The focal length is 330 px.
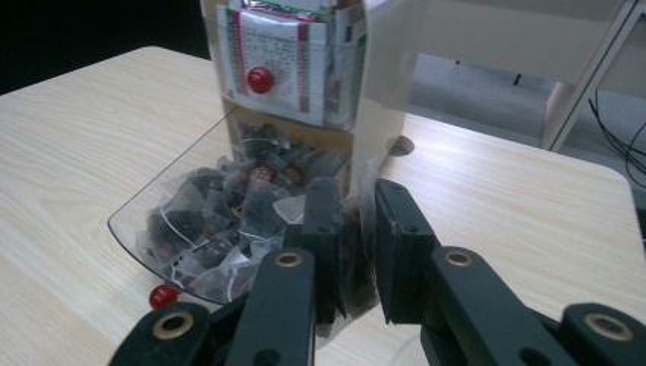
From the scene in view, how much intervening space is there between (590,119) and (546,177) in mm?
1824

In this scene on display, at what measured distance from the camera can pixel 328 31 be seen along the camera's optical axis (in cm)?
19.5

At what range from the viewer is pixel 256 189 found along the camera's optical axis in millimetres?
257

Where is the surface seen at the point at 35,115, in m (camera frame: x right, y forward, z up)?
(-0.385, 0.442, 0.091)

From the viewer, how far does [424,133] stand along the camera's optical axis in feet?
1.393

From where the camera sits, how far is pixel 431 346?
0.070m

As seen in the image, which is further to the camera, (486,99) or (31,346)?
(486,99)

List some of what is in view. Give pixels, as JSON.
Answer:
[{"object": "clear tray", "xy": [145, 209]}]

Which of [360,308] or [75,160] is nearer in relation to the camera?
[360,308]

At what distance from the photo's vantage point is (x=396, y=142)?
40.8cm

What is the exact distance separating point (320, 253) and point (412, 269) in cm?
2.1

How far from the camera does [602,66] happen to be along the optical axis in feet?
4.147

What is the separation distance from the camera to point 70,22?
0.744m

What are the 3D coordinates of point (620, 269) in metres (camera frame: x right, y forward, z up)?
(0.253, 0.279, -0.073)

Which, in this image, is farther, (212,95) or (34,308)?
(212,95)

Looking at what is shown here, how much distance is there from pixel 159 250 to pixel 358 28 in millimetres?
195

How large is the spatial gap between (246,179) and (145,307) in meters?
0.120

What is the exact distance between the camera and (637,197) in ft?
4.353
